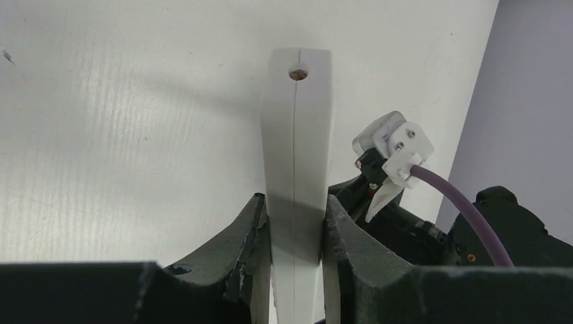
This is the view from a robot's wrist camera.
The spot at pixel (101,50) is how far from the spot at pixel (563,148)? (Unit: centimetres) 84.9 centimetres
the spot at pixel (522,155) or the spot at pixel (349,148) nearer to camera the spot at pixel (349,148)
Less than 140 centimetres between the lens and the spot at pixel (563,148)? yes
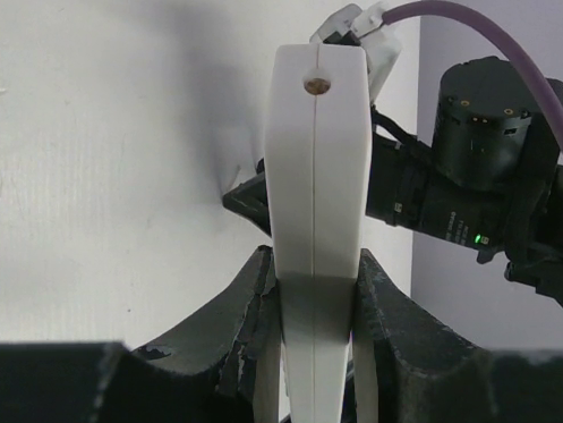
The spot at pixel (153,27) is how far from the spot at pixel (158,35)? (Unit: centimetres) 0.6 centimetres
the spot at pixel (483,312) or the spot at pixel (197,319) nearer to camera the spot at pixel (197,319)
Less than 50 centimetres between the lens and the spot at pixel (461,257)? no
